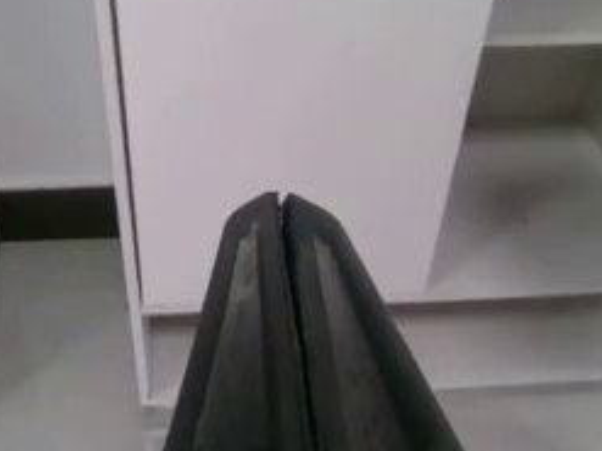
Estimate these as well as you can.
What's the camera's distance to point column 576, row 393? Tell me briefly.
About 82 centimeters from the camera.
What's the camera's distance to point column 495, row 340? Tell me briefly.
About 82 centimeters from the camera.
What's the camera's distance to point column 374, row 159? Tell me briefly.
About 60 centimeters from the camera.
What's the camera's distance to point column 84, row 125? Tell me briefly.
About 85 centimeters from the camera.
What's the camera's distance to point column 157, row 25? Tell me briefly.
About 51 centimeters from the camera.
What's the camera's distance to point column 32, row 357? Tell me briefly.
About 79 centimeters from the camera.
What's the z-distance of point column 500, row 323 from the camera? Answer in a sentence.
It's 83 centimeters away.
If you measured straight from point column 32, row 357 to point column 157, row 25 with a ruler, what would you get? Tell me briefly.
roughly 43 centimeters
